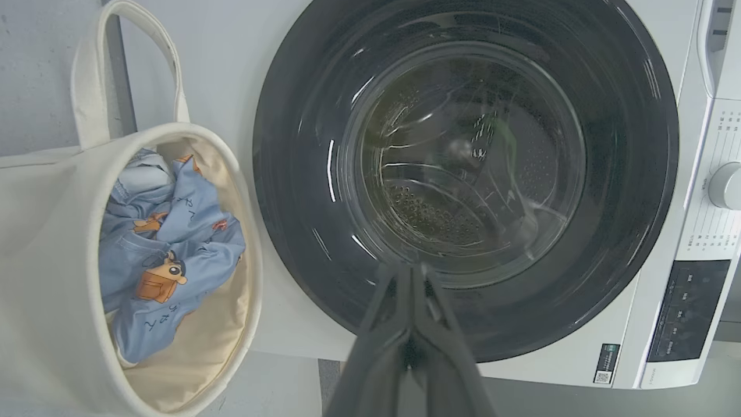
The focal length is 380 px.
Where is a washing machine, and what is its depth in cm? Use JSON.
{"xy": [497, 117], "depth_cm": 49.1}
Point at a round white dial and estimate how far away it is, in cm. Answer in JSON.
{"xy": [732, 187], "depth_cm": 43.8}
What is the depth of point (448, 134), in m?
0.513
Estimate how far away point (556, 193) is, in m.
0.488
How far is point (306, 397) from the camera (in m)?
1.285
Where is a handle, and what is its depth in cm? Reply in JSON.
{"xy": [88, 90], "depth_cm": 30.5}
